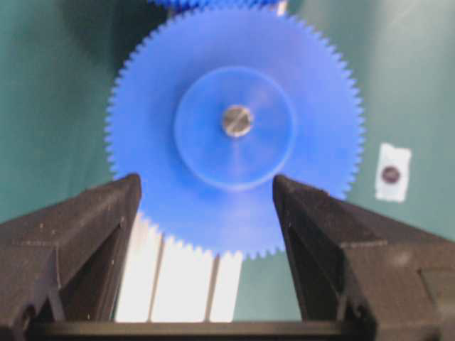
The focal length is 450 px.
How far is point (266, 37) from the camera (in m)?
0.217
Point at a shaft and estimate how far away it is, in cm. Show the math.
Location: (237, 120)
Edges: (237, 105), (237, 136)
Size in the image = 136 − 105 = 31 px
True size ≈ 1.4 cm
Distance from the camera = focal length × true size / size in the image = 450 × 1.4 / 31 = 20.3 cm
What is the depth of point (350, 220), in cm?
11.2
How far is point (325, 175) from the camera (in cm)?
20.6
